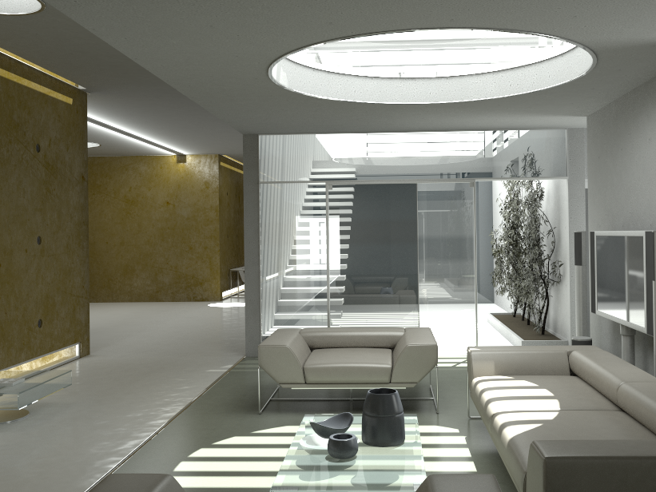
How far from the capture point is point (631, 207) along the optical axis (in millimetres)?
6136

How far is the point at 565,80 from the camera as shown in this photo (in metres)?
5.69

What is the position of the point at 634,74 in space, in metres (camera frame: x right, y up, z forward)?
(2.42, 1.35, 5.46)

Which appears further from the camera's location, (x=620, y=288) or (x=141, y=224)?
(x=141, y=224)

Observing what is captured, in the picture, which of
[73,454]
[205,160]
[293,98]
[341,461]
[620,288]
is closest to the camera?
[341,461]

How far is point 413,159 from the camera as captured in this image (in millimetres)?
8468

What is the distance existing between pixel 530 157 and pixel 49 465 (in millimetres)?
6090

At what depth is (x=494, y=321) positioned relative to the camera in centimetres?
1073

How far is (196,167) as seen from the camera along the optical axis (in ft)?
52.4

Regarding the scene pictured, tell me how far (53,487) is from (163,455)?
2.49ft

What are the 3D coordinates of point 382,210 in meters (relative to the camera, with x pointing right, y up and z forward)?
(0.65, 0.43, 8.47)

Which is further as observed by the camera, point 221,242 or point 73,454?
point 221,242

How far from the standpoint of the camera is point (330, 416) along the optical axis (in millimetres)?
4989

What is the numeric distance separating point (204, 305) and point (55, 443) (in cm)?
994

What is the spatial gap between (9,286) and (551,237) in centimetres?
645

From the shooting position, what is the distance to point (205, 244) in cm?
1597

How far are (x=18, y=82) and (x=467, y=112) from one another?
462cm

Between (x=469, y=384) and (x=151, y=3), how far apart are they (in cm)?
350

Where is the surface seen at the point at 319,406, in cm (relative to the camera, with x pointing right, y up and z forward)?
(-7, -137, 612)

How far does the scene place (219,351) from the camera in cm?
915

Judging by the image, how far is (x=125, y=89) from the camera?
8818 millimetres

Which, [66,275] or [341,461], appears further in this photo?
[66,275]

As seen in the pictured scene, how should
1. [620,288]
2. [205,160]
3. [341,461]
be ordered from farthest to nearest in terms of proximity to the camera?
1. [205,160]
2. [620,288]
3. [341,461]
